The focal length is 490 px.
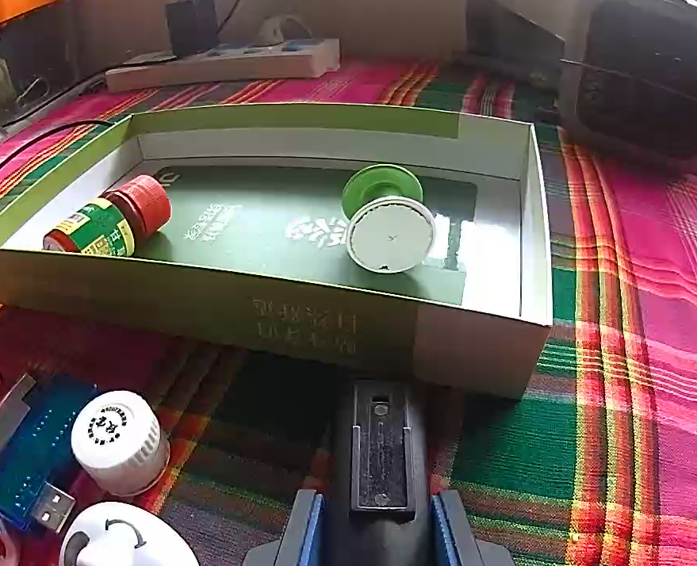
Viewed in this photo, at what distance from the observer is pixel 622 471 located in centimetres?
12.3

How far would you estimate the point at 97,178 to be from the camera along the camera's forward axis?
0.265 m

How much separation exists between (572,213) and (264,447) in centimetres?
19.7

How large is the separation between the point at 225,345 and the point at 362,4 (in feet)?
1.504

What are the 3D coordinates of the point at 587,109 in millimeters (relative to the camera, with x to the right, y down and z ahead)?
(159, -127, 295)

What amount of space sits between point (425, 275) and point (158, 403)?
0.112 metres

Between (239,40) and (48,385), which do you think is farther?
(239,40)

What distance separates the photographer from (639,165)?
0.301 metres

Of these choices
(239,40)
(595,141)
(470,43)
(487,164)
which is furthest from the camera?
(239,40)

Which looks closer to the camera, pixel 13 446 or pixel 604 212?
pixel 13 446

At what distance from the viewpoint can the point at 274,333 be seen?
6.16 inches

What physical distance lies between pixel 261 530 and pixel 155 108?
1.326 feet

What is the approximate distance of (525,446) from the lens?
0.134 m

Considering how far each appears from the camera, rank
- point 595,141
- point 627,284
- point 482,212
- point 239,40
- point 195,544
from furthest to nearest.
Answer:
point 239,40
point 595,141
point 482,212
point 627,284
point 195,544

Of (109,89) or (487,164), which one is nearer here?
(487,164)

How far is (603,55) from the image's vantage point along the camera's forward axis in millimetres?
269

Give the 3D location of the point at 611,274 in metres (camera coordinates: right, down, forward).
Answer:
(0.117, -0.008, 0.197)

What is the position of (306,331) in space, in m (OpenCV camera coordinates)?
(-0.013, 0.015, 0.152)

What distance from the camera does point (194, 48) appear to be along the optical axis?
465mm

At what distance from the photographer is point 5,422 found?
135 millimetres

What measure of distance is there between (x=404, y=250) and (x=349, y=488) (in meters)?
0.105

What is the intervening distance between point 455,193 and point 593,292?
0.086 metres

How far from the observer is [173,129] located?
0.934 feet
